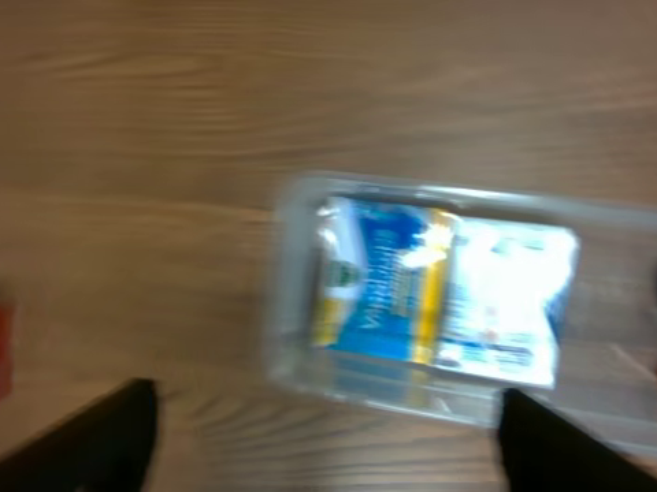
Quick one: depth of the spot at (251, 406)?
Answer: 37.2 centimetres
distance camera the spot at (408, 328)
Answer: 31.9 centimetres
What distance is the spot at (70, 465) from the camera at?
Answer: 6.4 centimetres
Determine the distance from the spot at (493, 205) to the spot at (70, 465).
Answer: 32.9 centimetres
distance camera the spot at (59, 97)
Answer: 38.8 centimetres
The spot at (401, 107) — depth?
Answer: 34.9 centimetres
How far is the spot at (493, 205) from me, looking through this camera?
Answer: 34.2 centimetres
